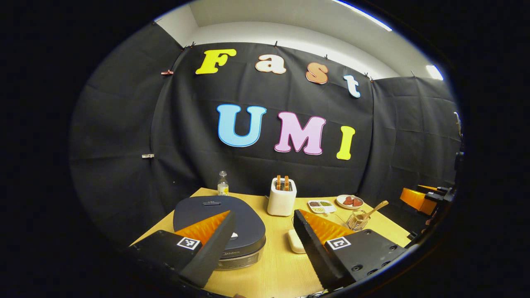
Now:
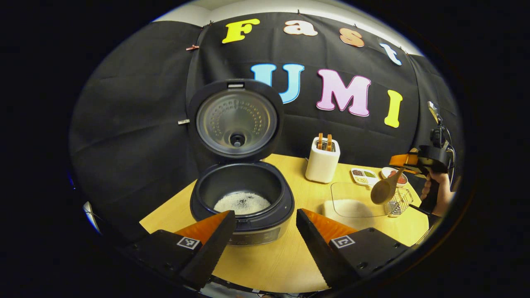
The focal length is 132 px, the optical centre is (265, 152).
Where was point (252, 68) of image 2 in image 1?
[218, 107]
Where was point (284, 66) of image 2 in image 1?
[248, 108]
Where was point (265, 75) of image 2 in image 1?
[229, 116]
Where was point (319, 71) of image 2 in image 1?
[280, 114]
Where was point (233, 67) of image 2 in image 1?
[200, 104]
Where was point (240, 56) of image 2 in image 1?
[209, 92]
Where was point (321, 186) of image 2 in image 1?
[283, 219]
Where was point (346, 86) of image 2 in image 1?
[302, 128]
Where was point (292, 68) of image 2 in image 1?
[255, 110]
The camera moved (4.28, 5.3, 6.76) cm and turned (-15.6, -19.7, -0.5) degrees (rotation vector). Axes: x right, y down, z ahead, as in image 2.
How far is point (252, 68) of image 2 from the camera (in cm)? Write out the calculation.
Match in image 1: (218, 107)
Lens distortion: too large to triangulate
Depth by eye ≈ 71.6 cm
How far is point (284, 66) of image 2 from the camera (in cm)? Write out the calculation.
Match in image 1: (248, 108)
Lens distortion: too large to triangulate
Depth by eye ≈ 66.3 cm
